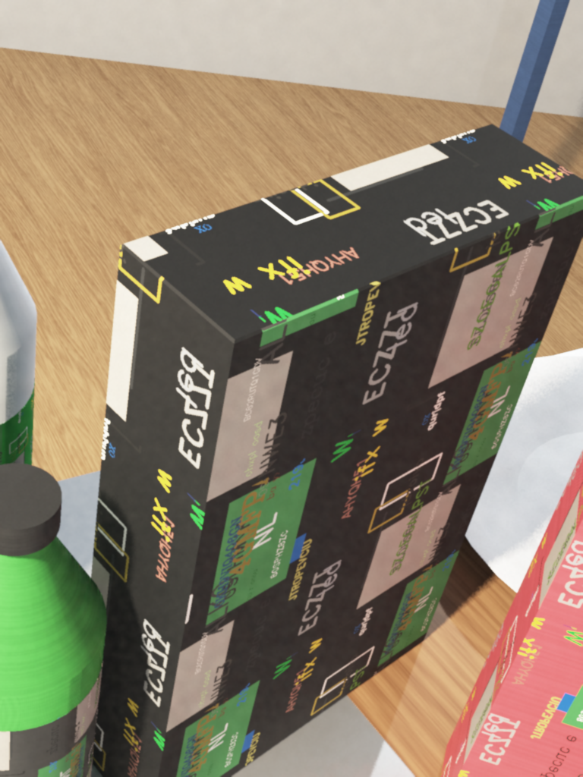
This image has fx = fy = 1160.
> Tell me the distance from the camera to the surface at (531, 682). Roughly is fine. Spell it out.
four hundred sixty-four millimetres
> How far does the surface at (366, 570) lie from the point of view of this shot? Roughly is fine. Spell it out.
five hundred seventeen millimetres
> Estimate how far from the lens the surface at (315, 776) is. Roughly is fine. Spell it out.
five hundred sixty-two millimetres
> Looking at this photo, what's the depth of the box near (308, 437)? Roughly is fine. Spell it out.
four hundred six millimetres
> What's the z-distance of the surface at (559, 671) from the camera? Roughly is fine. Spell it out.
four hundred fifty-six millimetres
